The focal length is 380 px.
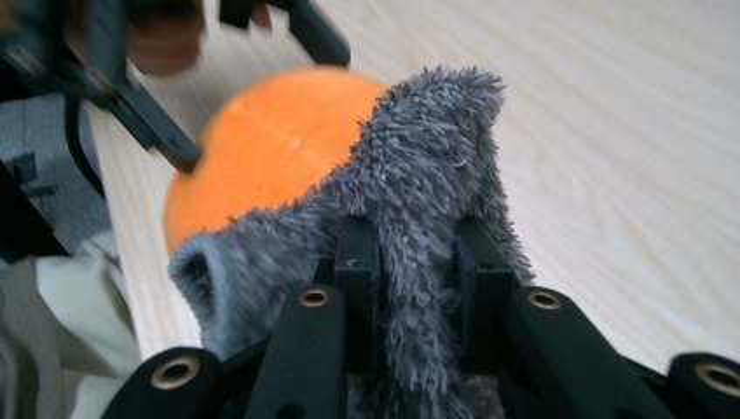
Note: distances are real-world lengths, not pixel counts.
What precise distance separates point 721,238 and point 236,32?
0.384 metres

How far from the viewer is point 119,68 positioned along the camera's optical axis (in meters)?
0.148

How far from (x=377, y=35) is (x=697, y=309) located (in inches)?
11.37

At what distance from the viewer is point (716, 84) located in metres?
0.266

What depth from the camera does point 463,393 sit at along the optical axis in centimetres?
7.5

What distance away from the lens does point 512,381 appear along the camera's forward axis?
6.5 centimetres

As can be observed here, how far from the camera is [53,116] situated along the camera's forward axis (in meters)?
1.394

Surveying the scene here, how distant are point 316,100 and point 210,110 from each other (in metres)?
0.191

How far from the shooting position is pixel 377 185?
3.38 inches

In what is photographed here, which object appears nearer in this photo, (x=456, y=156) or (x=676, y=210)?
(x=456, y=156)

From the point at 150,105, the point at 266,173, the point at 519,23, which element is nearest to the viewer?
the point at 266,173

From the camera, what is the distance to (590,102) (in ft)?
0.866

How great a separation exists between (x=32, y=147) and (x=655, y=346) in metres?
1.740

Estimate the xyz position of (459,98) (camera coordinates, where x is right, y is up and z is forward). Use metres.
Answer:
(0.021, 0.026, 0.088)

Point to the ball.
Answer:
[262,149]

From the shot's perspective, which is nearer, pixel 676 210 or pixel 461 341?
pixel 461 341

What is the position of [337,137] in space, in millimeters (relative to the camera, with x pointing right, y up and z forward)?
(-10, 23, 119)

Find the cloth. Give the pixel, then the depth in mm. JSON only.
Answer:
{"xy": [411, 227], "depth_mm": 83}

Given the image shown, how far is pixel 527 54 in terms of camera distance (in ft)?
0.981
